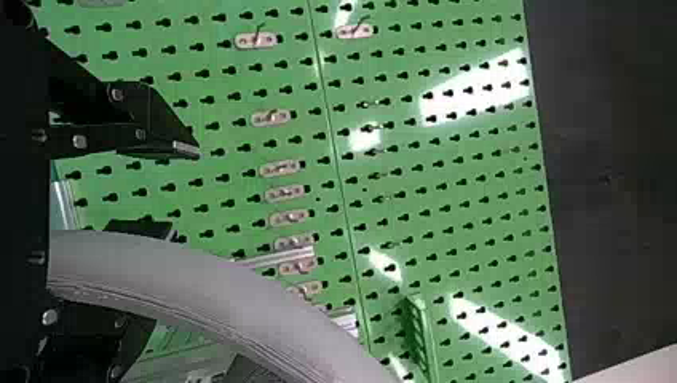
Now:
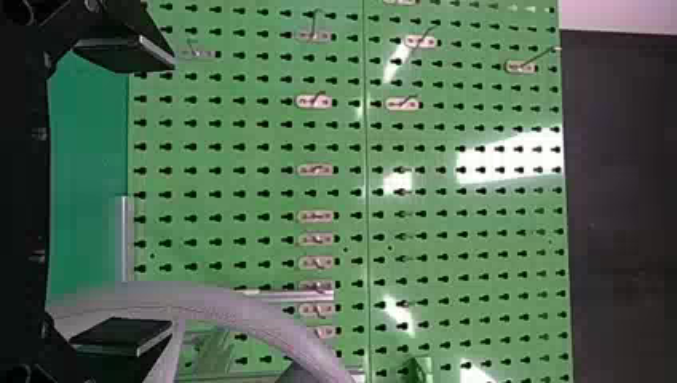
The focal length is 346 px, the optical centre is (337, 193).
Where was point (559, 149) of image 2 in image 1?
[525, 60]
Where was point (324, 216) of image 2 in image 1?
[289, 166]
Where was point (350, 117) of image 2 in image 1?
[300, 53]
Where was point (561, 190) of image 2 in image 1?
[531, 103]
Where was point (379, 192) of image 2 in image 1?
[344, 132]
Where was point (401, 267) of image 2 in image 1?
[380, 208]
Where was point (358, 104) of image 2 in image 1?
[306, 37]
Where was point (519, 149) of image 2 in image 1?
[485, 65]
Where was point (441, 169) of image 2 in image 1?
[407, 99]
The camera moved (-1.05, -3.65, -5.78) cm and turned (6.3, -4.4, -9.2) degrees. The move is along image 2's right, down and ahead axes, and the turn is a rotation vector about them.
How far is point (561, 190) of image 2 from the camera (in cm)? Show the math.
Match in image 1: (531, 103)
Lens distortion: small
Without the rotation = (531, 103) rotated by (-6.3, 4.4, 9.2) degrees = (573, 174)
Disparity in y = 174 - 190 = -16 px
Pixels from centre = 174 - 193 = -19 px
Depth = (focal length * move down - pixels from centre * move ahead) / disparity = (346 * (-3.65) - (-19) * (-5.78)) / (-16) = (-1262.9 - 109.82) / (-16) = -1372.72 / (-16) = 85.8 cm
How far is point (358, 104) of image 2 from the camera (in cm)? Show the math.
Match in image 1: (306, 37)
Lens distortion: small
Without the rotation = (306, 37) rotated by (-6.3, 4.4, 9.2) degrees = (355, 80)
Disparity in y = 80 - 104 = -24 px
Pixels from centre = 80 - 193 = -113 px
Depth = (focal length * move down - pixels from centre * move ahead) / disparity = (346 * (-3.65) - (-113) * (-5.78)) / (-24) = (-1262.9 - 653.14) / (-24) = -1916.04 / (-24) = 79.8 cm
